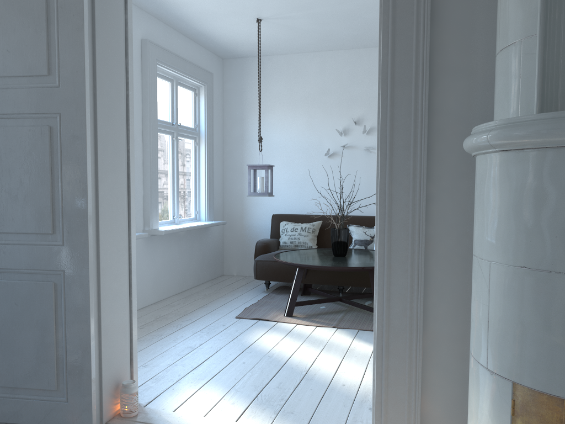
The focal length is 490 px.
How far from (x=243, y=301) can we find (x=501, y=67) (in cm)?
391

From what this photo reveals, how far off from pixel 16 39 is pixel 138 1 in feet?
8.06

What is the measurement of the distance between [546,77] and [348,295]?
415 cm

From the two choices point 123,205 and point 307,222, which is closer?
point 123,205

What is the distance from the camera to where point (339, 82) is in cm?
590

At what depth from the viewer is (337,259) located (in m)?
4.50

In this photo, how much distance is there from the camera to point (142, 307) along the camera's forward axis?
4.69 metres

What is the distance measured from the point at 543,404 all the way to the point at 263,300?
12.4 feet

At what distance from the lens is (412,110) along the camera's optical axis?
5.94 ft

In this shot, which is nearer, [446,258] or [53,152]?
[446,258]

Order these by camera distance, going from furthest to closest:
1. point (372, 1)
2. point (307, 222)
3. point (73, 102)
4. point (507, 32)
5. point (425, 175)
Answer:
point (307, 222) → point (372, 1) → point (73, 102) → point (425, 175) → point (507, 32)

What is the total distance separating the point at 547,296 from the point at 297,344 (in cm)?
256

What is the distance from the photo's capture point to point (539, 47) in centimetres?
129

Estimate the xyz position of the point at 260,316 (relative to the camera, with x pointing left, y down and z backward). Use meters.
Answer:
(0.20, 0.85, -4.35)

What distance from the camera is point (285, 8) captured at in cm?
452

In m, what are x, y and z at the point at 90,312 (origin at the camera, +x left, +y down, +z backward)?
(0.88, 0.42, -2.26)

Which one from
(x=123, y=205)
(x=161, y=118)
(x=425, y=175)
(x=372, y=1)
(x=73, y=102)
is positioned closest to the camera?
(x=425, y=175)

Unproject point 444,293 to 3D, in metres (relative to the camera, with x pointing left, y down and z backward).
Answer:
(-0.62, 0.28, -1.87)

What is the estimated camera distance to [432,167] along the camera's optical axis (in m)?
1.86

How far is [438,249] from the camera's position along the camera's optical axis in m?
1.87

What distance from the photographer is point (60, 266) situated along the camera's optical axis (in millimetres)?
2257

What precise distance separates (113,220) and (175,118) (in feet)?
10.1

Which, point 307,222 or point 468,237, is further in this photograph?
point 307,222
